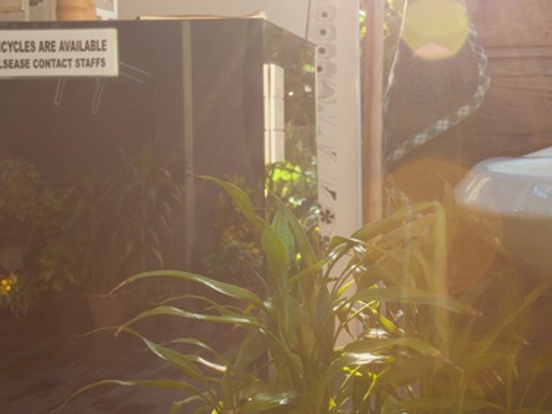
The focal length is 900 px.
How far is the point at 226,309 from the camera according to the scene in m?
1.41

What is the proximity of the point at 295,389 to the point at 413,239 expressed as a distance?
0.30 metres

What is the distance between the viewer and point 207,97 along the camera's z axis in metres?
1.86

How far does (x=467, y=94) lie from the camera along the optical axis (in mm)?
1537

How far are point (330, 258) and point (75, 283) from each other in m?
0.82

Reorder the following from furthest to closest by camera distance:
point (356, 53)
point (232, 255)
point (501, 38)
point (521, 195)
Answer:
point (356, 53)
point (232, 255)
point (501, 38)
point (521, 195)

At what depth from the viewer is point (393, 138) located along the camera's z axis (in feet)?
5.30

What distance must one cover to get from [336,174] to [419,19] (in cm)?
109

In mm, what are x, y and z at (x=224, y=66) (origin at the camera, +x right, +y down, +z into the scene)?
(-101, -287, 1854)

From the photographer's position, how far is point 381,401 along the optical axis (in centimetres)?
132

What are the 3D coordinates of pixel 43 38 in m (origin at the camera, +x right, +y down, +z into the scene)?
(-0.46, -0.34, 1.91)

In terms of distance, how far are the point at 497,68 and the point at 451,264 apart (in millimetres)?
366

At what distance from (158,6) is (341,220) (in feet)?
3.05

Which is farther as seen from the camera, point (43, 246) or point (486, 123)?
point (43, 246)

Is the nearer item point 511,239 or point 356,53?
point 511,239

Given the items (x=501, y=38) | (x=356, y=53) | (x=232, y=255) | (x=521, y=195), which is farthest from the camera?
(x=356, y=53)

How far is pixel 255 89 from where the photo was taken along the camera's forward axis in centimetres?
185

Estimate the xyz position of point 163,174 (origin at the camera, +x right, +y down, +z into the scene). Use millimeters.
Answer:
(-223, -67, 1886)

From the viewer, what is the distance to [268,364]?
137 cm

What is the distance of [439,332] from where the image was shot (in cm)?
130

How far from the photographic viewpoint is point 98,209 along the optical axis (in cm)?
191

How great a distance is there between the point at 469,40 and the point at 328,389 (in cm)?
68

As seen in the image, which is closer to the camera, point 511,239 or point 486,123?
point 511,239
